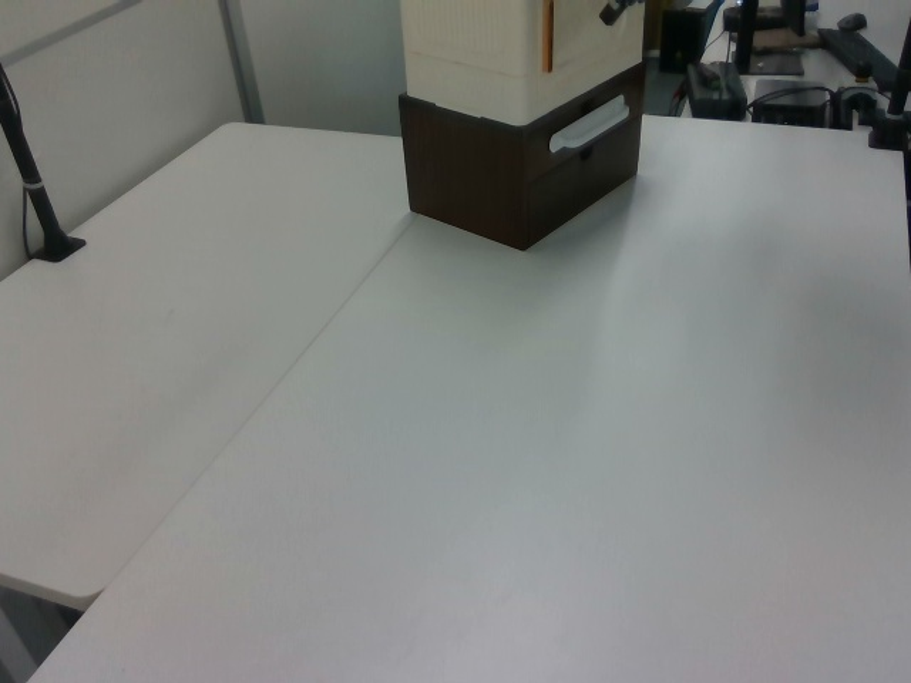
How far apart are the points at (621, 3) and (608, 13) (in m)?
0.022
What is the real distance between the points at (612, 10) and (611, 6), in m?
0.006
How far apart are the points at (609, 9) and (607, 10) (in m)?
0.007
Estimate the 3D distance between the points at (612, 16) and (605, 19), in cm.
1.1
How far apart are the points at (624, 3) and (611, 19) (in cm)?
3.0
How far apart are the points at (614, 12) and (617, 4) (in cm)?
1.4
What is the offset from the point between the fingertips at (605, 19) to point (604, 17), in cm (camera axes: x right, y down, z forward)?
-0.3, 0.0, -0.6
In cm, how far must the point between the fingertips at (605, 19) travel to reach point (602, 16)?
0.8
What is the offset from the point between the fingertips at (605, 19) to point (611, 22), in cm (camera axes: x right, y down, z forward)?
0.7, 0.6, -0.6
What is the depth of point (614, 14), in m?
1.245
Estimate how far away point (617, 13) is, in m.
1.243
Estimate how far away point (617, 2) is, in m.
1.228
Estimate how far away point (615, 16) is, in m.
1.248
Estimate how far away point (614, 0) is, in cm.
123.1
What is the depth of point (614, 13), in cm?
124.4
